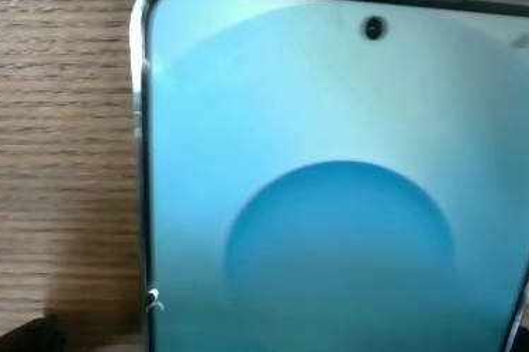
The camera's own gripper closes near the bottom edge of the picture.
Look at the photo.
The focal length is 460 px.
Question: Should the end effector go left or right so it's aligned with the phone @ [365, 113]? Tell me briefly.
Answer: Easy: right.

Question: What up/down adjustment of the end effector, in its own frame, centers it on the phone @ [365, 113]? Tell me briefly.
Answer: Nudge it 51 millimetres up.

